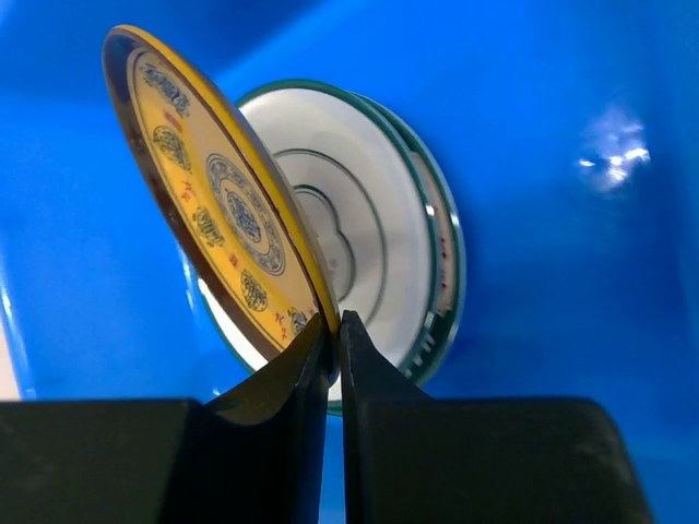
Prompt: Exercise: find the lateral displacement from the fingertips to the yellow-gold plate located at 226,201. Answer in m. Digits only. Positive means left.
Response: +0.046

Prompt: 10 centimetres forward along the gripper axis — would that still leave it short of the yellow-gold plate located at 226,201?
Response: Nope

